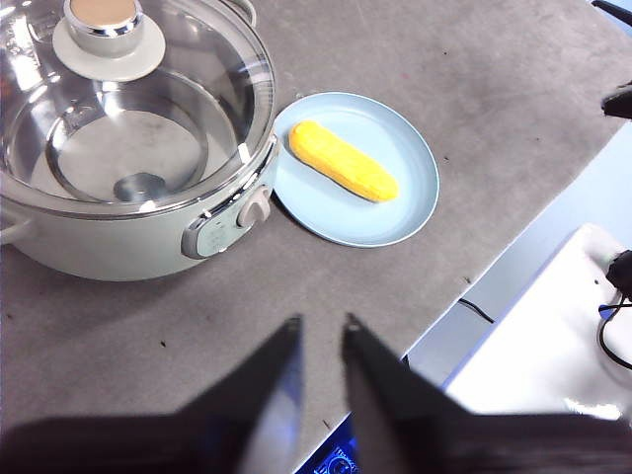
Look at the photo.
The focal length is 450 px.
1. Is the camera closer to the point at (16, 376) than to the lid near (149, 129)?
yep
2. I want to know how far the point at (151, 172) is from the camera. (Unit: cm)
41.4 cm
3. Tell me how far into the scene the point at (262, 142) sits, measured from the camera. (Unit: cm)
34.4 cm
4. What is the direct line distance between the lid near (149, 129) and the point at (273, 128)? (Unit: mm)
149 mm
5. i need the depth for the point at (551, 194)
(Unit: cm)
57.2 cm
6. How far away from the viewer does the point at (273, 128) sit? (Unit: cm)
35.3 cm
